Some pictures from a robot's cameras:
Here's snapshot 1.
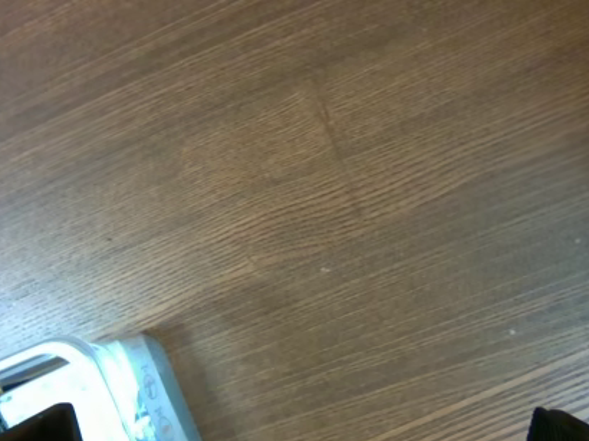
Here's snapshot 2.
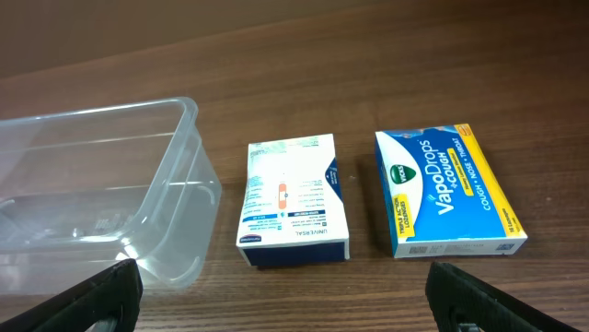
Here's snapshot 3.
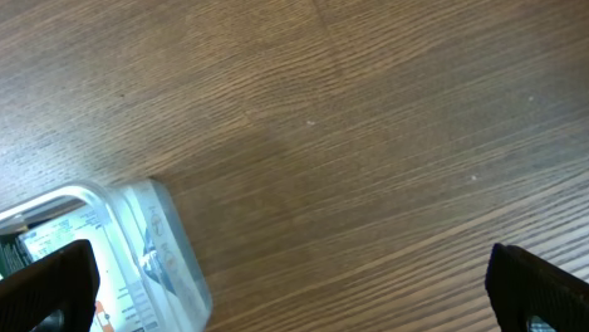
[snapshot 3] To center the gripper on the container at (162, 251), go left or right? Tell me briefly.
Left!

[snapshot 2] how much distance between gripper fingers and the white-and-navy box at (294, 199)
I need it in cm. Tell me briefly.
About 13.3 cm from the white-and-navy box at (294, 199).

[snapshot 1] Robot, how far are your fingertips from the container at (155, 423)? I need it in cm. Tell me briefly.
That's about 19.8 cm.

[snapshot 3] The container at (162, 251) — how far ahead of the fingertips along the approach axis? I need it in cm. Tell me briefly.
13.0 cm.

